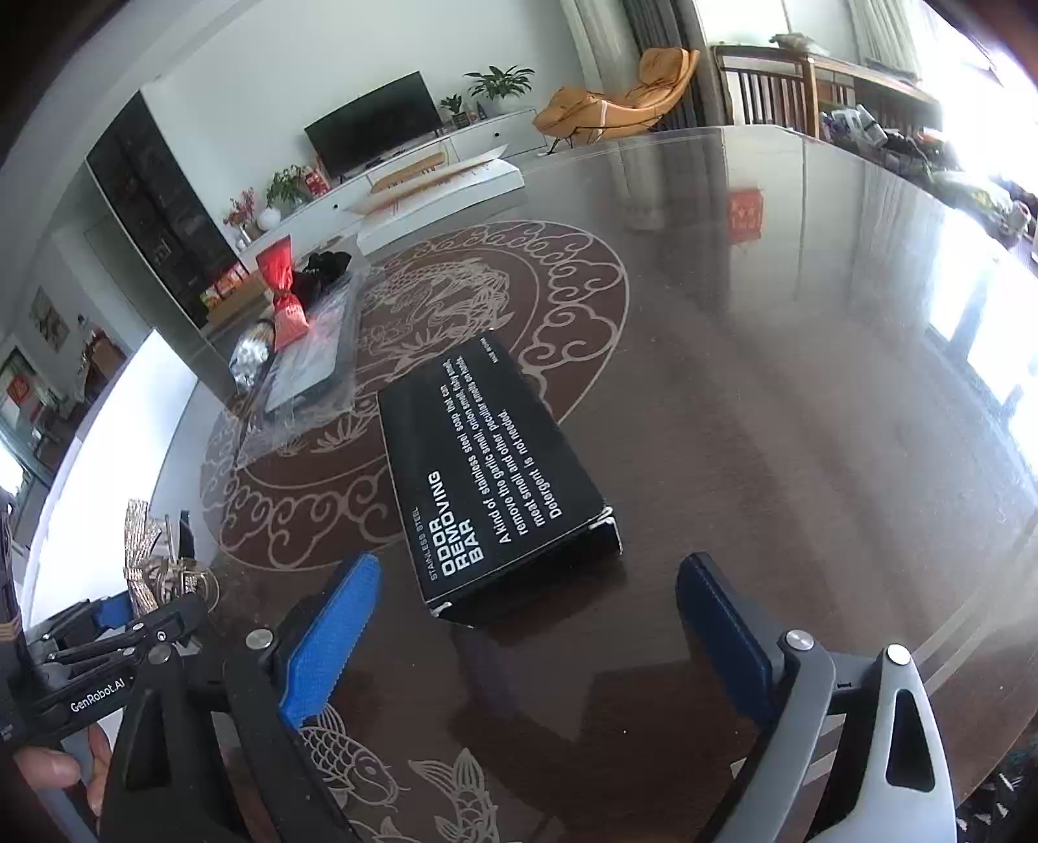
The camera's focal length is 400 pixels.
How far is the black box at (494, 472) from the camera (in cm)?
12.9
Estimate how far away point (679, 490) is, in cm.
13.8
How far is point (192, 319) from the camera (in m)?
2.460
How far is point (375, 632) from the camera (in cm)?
13.9
